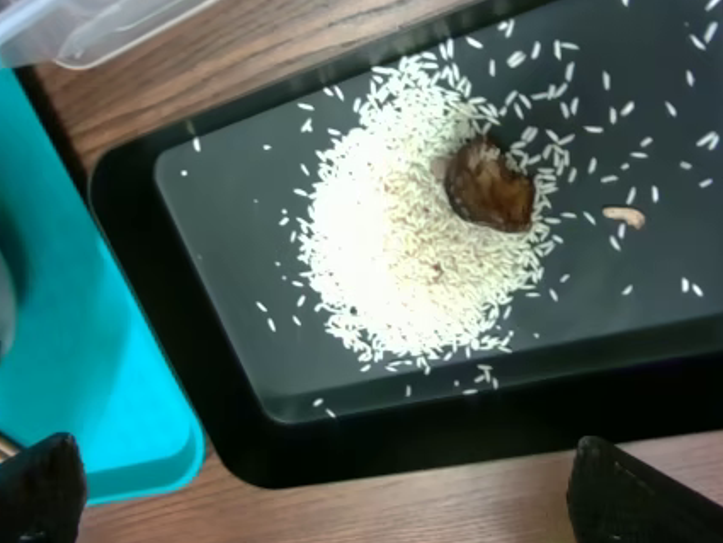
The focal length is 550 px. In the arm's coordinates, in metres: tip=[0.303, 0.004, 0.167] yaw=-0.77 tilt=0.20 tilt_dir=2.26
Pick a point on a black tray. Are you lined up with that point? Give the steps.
Black tray: pixel (671, 361)
Spot straight below the gripper: (399, 194)
Offset right in the picture: about 0.129 m
Offset up in the picture: about -0.071 m
Picture right, in the arm's axes = (cos(yaw), sin(yaw)) = (cos(-0.77), sin(-0.77)) = (0.718, -0.696)
Picture up, in the arm's axes = (-sin(yaw), cos(yaw)) = (0.696, 0.718)
Move = offset right * picture right + offset up * picture up = 0.129 * (0.718, -0.696) + (-0.071) * (0.696, 0.718) = (0.043, -0.141) m
Goal = tip + move = (0.303, 0.004) + (0.043, -0.141) = (0.346, -0.137) m
Length of the move = sqrt(0.043^2 + (-0.141)^2) = 0.147 m
Lined up (within 0.02 m)? 0.147 >= 0.02, so no
